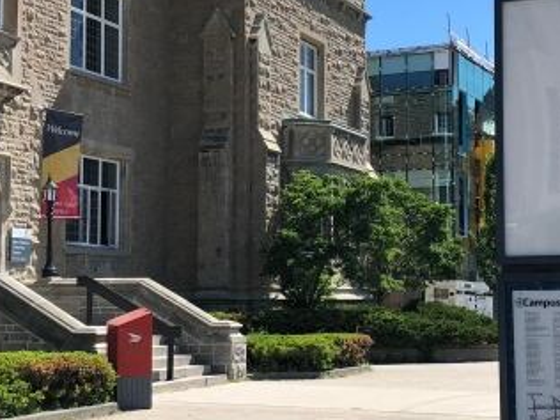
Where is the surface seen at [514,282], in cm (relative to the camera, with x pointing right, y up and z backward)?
(124, -38, -610)

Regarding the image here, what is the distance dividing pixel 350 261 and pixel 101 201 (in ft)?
18.7

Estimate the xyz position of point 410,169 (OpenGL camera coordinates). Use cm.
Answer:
(684, 214, -6038)

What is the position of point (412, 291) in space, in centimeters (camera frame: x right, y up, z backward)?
(350, -215, -3060)

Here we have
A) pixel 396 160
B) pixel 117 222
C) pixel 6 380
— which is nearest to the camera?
pixel 6 380

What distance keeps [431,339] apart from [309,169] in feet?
17.4

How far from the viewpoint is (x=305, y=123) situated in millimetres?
28795

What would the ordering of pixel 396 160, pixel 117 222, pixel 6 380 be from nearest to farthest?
pixel 6 380, pixel 117 222, pixel 396 160

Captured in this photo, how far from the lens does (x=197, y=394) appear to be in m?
17.7

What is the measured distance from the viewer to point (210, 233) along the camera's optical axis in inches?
1059

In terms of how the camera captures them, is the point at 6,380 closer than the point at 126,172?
Yes

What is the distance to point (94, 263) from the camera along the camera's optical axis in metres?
24.9

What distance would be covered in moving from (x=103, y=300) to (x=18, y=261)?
69.0 inches

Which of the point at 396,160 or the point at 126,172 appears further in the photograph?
the point at 396,160

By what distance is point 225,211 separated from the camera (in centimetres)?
2687

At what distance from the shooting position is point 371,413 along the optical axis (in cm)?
1486

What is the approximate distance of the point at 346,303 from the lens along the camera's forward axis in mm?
29325

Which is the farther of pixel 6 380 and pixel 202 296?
pixel 202 296

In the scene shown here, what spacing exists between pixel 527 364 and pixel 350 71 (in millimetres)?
28308

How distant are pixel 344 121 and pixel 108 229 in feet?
32.6

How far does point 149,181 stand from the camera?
27.0 meters

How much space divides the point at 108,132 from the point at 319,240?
5327mm

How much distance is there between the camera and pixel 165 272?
27.5 metres
